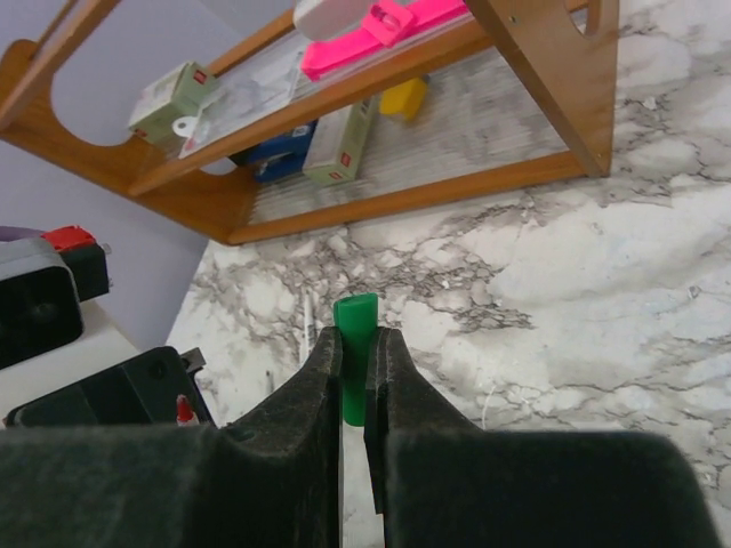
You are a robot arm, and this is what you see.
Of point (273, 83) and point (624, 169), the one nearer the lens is point (624, 169).
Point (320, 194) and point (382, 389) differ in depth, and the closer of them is point (382, 389).
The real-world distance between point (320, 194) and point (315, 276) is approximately 11 cm.
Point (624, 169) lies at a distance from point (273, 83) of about 28 cm.
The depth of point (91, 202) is 68 cm.
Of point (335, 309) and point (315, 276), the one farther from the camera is point (315, 276).
